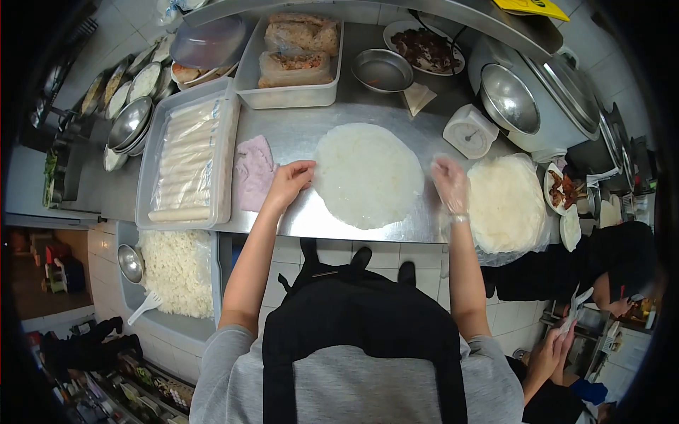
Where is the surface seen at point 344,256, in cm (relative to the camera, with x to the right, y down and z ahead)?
(2.5, 21.3, 126.5)

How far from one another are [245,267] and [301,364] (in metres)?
0.20

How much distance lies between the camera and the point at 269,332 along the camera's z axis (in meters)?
0.21

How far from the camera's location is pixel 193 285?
634 millimetres

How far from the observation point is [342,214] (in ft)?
1.49

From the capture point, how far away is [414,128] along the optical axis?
474mm

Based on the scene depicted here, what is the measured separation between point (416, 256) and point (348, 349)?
45.41 inches

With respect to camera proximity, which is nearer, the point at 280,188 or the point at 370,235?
the point at 280,188

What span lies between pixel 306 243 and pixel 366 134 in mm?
879

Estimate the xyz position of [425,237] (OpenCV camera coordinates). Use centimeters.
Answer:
(18.9, 3.8, 45.2)

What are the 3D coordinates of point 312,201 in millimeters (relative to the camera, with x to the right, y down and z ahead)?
(-58, -41, 461)

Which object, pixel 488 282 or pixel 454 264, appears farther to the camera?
pixel 488 282

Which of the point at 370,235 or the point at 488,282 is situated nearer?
the point at 370,235

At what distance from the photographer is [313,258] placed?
1.18 m

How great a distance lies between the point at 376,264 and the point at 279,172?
3.154 ft

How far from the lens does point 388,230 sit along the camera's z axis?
0.45 metres

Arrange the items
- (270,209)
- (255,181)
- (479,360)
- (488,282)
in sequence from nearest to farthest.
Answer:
(479,360) → (270,209) → (255,181) → (488,282)

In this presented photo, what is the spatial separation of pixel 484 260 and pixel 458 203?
21.9 centimetres

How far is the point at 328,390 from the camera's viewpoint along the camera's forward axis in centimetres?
15.4

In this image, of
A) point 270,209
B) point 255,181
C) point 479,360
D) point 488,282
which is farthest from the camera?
point 488,282

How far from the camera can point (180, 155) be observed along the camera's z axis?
1.349 ft

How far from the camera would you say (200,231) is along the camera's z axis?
67.1 centimetres

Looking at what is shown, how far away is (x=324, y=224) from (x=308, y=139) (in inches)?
7.75
